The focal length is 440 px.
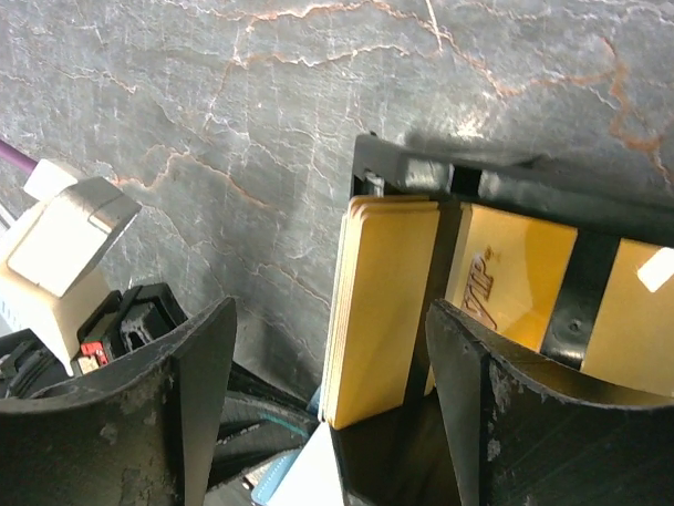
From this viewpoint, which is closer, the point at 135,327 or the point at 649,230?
the point at 649,230

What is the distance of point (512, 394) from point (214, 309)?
0.086 m

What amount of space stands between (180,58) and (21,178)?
0.762 ft

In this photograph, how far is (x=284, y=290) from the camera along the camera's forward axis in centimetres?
24.4

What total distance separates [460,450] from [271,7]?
0.205 meters

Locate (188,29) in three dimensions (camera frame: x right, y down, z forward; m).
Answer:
(-0.082, -0.123, 0.238)

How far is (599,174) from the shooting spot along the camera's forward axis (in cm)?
15.4

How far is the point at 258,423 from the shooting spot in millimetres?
224

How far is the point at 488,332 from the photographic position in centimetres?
10.8

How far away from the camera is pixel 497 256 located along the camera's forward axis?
174 mm

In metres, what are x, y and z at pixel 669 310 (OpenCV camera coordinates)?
(0.113, 0.020, 0.146)

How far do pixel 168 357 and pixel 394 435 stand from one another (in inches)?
4.02

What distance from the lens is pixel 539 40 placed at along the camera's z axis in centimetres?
15.4

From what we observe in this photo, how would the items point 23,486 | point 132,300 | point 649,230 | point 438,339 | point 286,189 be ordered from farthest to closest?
point 286,189, point 132,300, point 438,339, point 649,230, point 23,486

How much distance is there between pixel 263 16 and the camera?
0.211 metres

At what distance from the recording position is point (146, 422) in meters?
0.076

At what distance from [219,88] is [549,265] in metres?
0.187

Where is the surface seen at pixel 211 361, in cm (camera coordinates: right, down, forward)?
(-3.4, 2.9, 11.7)

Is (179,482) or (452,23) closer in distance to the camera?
(179,482)

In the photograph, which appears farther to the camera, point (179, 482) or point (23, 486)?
point (179, 482)

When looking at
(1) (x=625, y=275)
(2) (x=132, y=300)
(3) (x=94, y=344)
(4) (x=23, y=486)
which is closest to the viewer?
(4) (x=23, y=486)

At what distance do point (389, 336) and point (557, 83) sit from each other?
10.9 centimetres

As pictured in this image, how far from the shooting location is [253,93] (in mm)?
225
